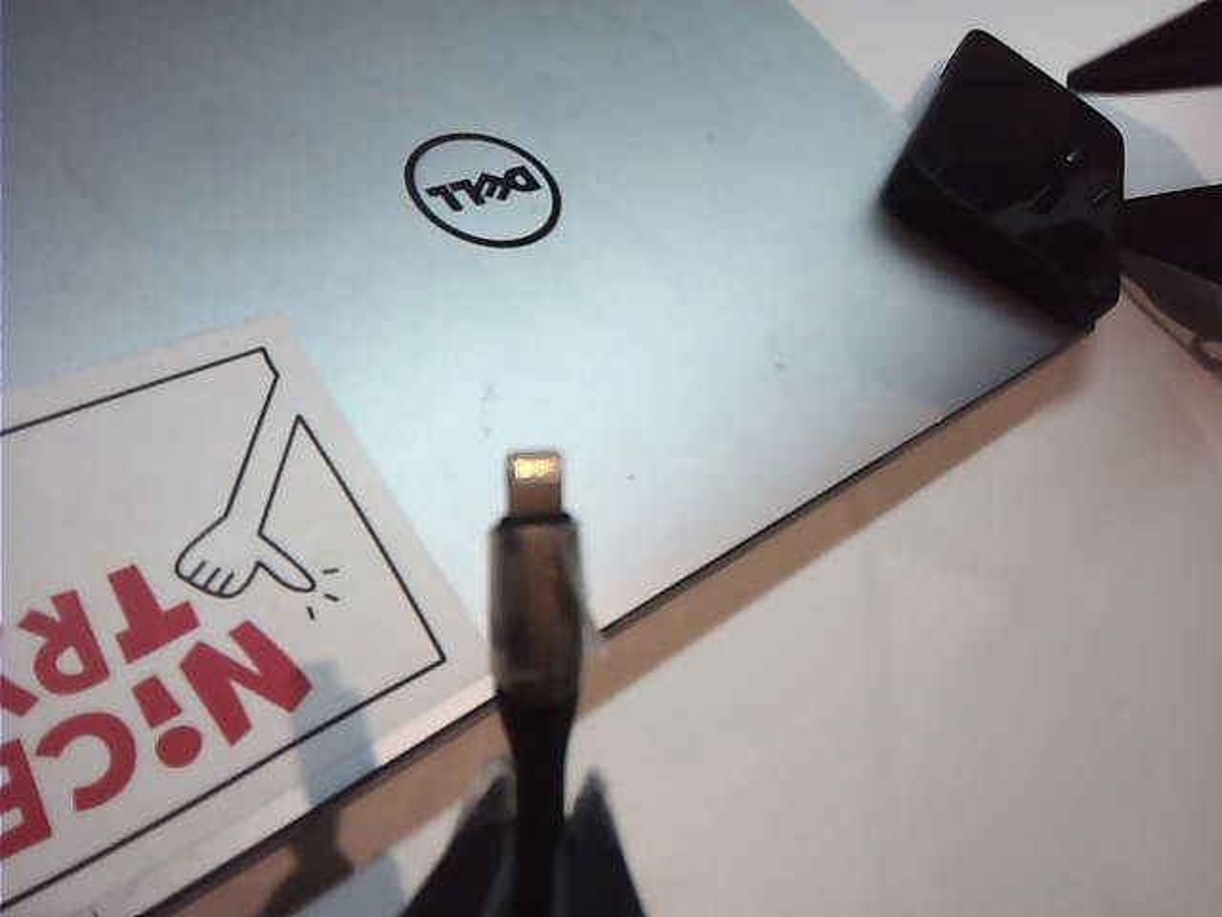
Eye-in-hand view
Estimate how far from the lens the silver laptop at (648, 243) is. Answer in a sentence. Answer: The camera depth at the silver laptop at (648, 243) is 23.5 centimetres.
